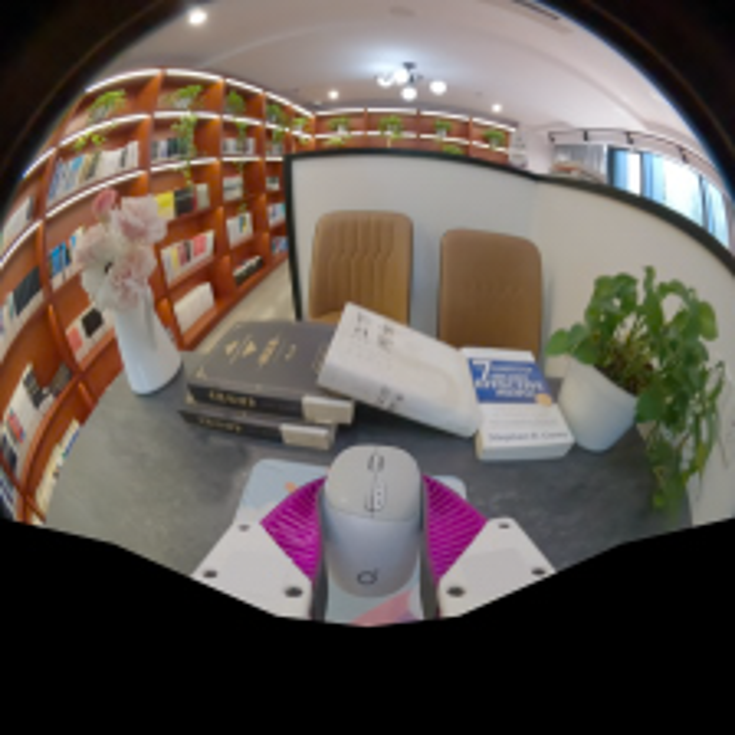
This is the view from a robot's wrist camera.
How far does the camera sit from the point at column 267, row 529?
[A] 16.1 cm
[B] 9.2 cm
B

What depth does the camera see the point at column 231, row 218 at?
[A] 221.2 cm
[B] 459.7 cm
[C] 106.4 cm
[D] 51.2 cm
A

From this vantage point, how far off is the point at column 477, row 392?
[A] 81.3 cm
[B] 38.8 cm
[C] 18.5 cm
B

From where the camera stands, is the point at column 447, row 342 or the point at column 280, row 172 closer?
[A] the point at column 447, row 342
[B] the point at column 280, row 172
A

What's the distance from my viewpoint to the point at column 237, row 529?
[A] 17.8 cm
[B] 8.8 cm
B

